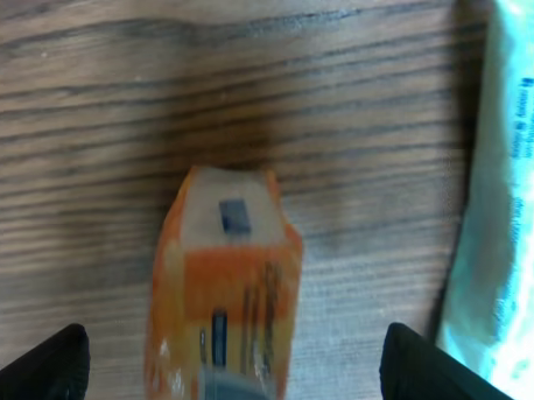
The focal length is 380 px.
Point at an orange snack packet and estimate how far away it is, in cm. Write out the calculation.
Location: (229, 260)
Opposite edges: (153, 289), (295, 304)
Size in the image = sqrt((295 - 153)**2 + (304 - 289)**2) = 143 px
Physical size ~ 2.5 cm
Distance from the camera = focal length * physical size / size in the image = 380 * 2.5 / 143 = 6.6 cm
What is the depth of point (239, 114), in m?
0.104
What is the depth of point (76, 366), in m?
0.088
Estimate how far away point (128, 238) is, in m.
0.119
